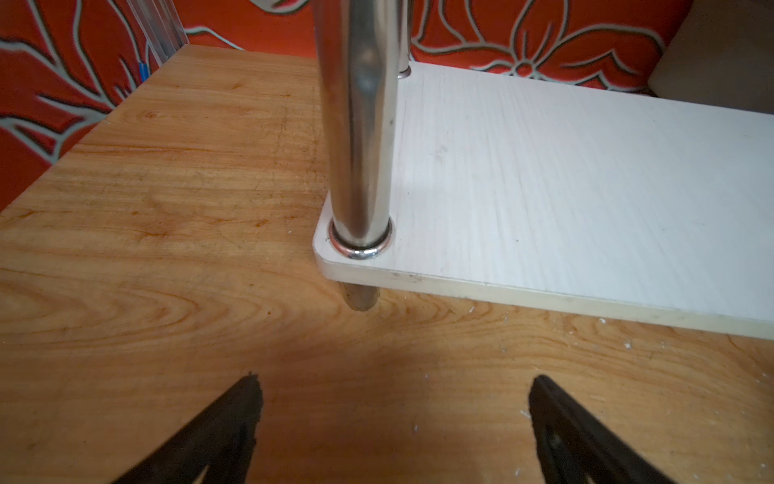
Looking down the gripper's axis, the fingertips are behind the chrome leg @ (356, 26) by 1.7 centimetres.
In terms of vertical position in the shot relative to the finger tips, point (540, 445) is further down.
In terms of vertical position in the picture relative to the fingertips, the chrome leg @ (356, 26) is further up.
